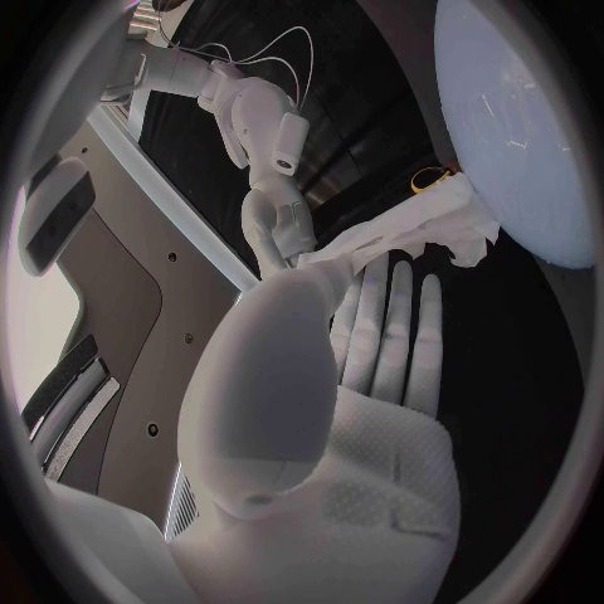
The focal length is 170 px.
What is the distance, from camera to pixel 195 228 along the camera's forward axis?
51.42 inches

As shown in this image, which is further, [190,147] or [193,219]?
[193,219]

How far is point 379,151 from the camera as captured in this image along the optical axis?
819 millimetres

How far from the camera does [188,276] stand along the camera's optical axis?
3.876 ft

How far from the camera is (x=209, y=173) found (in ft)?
3.56

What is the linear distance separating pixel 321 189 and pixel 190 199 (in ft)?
3.92

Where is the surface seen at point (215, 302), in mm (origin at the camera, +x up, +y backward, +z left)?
(6, -1322, 736)

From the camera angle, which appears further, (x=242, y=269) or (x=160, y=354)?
(x=242, y=269)

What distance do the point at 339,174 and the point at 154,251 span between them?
1.44 metres

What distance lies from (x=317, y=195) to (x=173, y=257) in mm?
1185

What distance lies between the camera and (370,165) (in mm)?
889

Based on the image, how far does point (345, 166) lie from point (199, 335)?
55.70 inches

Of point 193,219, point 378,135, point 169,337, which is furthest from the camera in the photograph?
point 193,219

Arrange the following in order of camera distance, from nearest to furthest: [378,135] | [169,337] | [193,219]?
1. [378,135]
2. [169,337]
3. [193,219]

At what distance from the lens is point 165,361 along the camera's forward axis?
931 millimetres

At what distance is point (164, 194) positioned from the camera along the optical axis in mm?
1116

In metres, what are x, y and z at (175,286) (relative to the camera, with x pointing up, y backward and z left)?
(0.105, -1.090, 0.980)

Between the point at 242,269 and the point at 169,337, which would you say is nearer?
the point at 169,337

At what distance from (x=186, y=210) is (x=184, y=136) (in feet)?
1.77

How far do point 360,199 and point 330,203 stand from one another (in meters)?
0.21

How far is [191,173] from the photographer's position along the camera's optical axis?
1093mm

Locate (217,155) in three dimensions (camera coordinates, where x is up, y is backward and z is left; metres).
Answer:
(0.879, -0.989, 0.640)

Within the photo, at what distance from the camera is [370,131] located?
75.6 centimetres
